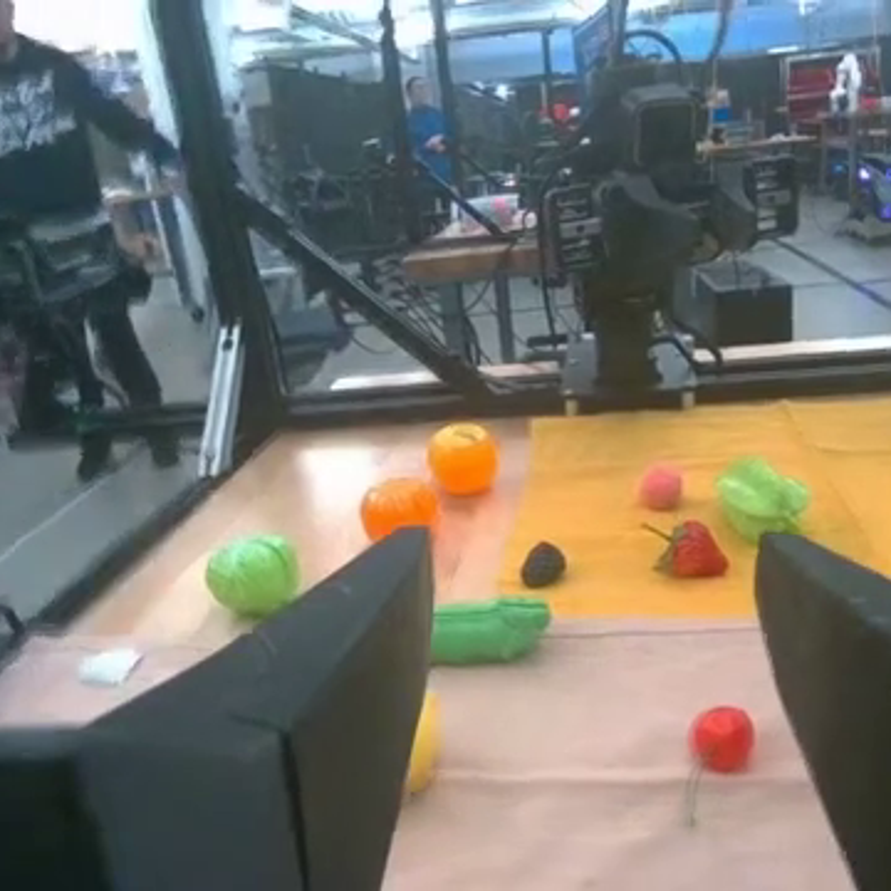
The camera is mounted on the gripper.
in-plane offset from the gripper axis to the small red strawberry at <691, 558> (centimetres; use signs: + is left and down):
(-8.3, 16.5)
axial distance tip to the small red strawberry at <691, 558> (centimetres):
31.1
